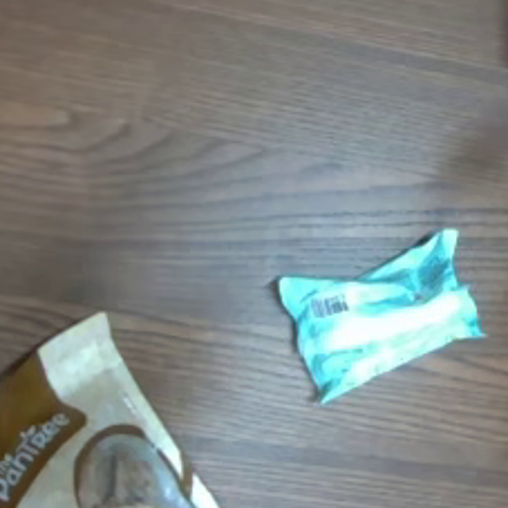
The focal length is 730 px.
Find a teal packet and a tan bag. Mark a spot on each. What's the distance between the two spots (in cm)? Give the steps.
Teal packet: at (374, 318), depth ≈ 49.0 cm
Tan bag: at (77, 482), depth ≈ 40.4 cm
Offset across the image ≈ 18.5 cm
Depth offset = 49.0 − 40.4 = 8.6 cm
Straight-line distance = √(offset across the image² + depth offset²) = √(18.5² + 8.6²) = 20.4 cm
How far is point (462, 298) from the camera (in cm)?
50.7
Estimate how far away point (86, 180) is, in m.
0.480
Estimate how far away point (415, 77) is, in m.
0.544
